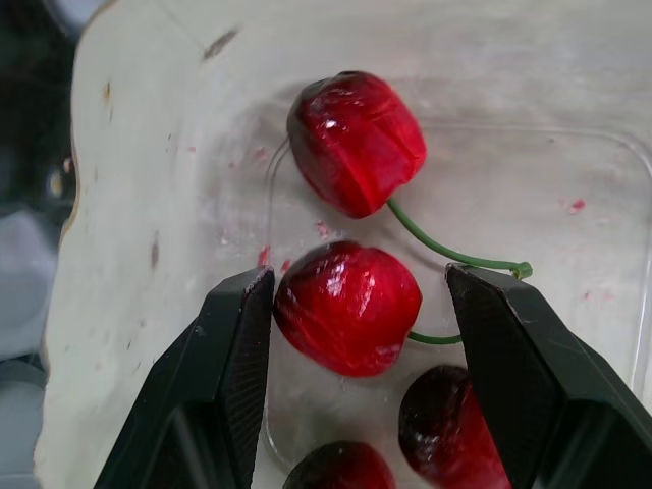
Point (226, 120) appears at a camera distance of 0.11 meters.
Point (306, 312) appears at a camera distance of 0.08 meters.
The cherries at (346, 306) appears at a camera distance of 0.08 meters.
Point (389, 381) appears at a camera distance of 0.11 meters.
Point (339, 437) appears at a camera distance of 0.11 meters.
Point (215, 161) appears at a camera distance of 0.11 meters.
